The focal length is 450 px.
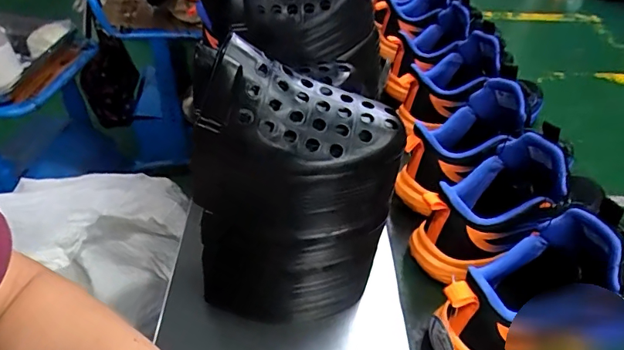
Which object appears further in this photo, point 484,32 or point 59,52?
point 59,52

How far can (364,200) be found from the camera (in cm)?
34.2

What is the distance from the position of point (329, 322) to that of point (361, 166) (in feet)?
0.630

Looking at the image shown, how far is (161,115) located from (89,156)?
31.2 centimetres

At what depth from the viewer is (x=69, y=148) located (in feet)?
5.014

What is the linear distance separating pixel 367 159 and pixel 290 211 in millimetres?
73

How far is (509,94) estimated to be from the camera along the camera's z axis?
53.9 centimetres

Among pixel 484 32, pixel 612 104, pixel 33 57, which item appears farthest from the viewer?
pixel 33 57

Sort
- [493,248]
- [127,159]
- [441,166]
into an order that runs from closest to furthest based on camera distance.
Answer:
[493,248] < [441,166] < [127,159]

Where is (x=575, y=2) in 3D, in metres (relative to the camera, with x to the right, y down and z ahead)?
(0.765, -0.500, 1.292)

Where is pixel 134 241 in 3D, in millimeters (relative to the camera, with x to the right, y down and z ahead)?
(-301, 113, 755)

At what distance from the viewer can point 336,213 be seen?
0.348m

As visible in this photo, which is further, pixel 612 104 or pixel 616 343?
pixel 612 104

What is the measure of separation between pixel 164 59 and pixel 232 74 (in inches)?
46.35

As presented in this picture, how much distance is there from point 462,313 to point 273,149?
22.0 centimetres

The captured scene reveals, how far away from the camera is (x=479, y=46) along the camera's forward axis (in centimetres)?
63.8

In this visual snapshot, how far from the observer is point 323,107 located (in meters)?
0.334

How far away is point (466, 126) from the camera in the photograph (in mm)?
595

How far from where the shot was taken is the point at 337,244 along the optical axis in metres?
0.372

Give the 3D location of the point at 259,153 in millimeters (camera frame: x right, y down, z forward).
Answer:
(-38, -16, 323)

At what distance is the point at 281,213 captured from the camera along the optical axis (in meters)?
0.349

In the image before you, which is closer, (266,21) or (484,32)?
(266,21)

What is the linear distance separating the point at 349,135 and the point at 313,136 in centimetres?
2.6
